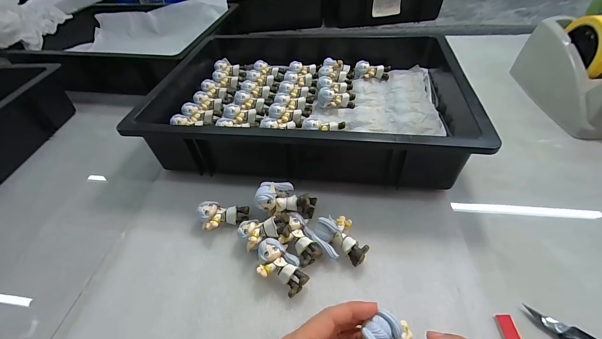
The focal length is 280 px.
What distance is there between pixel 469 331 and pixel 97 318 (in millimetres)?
361

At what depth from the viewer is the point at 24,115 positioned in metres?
0.444

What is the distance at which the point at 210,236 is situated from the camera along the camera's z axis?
33.8 centimetres

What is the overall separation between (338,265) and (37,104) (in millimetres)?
550

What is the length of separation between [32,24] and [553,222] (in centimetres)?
100.6

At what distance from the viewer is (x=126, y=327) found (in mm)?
271

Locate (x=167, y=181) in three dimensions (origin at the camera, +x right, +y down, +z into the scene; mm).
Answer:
(-197, 18, 408)

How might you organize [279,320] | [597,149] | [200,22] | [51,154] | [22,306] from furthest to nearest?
[200,22] → [51,154] → [597,149] → [22,306] → [279,320]

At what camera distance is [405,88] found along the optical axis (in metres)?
0.483

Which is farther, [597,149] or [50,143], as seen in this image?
[50,143]

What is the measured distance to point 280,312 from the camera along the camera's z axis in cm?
27.5

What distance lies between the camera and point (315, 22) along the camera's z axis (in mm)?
788

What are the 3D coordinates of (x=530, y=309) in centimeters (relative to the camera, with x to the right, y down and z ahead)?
(21.5, 13.1, 26.0)

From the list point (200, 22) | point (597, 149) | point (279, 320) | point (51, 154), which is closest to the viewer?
point (279, 320)

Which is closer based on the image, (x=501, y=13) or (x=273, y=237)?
(x=273, y=237)

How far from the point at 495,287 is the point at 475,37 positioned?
626 mm

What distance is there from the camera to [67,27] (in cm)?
69.4

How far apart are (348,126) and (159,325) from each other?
33.7 cm

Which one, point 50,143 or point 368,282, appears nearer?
point 368,282

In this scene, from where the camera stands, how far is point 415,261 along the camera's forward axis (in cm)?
30.0

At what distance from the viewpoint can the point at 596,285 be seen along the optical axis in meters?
0.281

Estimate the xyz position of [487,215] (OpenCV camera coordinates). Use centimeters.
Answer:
(22.6, 5.6, 33.4)

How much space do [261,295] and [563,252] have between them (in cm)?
33.2
